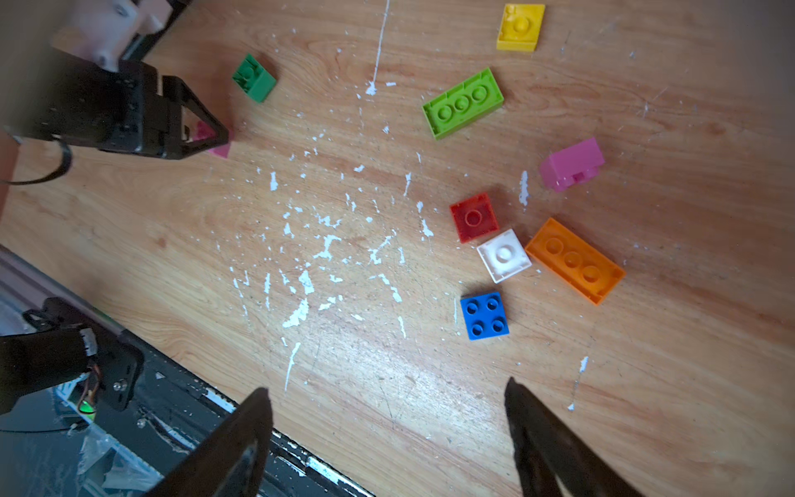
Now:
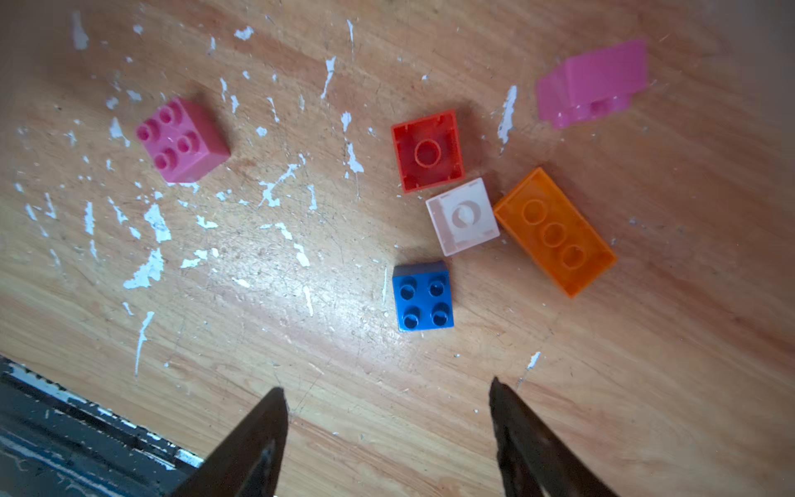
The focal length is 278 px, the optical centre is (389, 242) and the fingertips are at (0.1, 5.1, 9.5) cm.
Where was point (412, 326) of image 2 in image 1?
[478, 334]
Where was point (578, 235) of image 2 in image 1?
[591, 259]
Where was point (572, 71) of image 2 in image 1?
[553, 160]
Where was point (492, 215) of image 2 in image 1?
[524, 252]
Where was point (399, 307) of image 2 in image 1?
[467, 323]
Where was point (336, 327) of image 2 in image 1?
[422, 346]
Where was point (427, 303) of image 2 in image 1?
[487, 316]
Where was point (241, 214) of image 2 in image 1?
[357, 271]
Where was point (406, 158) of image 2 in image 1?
[460, 223]
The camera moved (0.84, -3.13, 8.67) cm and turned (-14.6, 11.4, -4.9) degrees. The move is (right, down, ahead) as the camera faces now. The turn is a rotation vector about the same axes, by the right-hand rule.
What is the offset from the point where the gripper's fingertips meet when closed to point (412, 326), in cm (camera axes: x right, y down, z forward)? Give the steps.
Match in image 1: (478, 334)
Lens distortion: small
Without the rotation = (478, 334) rotated by (14.6, -11.4, 4.9) degrees = (412, 262)
Shift in y = 262 - 326 = -64 px
Pixels from centre = 262 - 242 = 20 px
Depth = (focal length * move down - pixels from centre * move ahead) / shift = (278 * (-3.13) - 20 * 8.67) / (-64) = (-870.14 - 173.4) / (-64) = -1043.54 / (-64) = 16.3 cm
Right of the camera ≈ 1.3 cm
Down from the camera ≈ 4.6 cm
Offset = (right, down, depth) - fingertips = (1.3, 4.6, 16.3) - (0.1, 5.1, 9.5) = (1.2, -0.5, 6.8) cm
Would the fingertips close on that exact spot? no
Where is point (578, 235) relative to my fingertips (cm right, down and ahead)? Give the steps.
Match in image 1: (591, 259)
Lens distortion: small
Without the rotation = (591, 259) rotated by (14.6, -11.4, 4.9) degrees = (519, 203)
Shift in x = 519 - 578 = -59 px
Pixels from centre = 519 - 389 = 130 px
Depth = (focal length * move right - pixels from centre * move ahead) / shift = (278 * 0.84 - 130 * 8.67) / (-59) = (233.52 - 1127.1) / (-59) = -893.58 / (-59) = 15.1 cm
Right of the camera = (x - centre x) * depth / focal length = (578 - 389) * 15.1 / 278 = 10.3 cm
Down from the camera = (y - centre y) * depth / focal length = (235 - 242) * 15.1 / 278 = -0.4 cm
Offset = (right, down, depth) - fingertips = (10.3, -0.4, 15.1) - (0.1, 5.1, 9.5) = (10.2, -5.5, 5.6) cm
Would the fingertips close on that exact spot? no
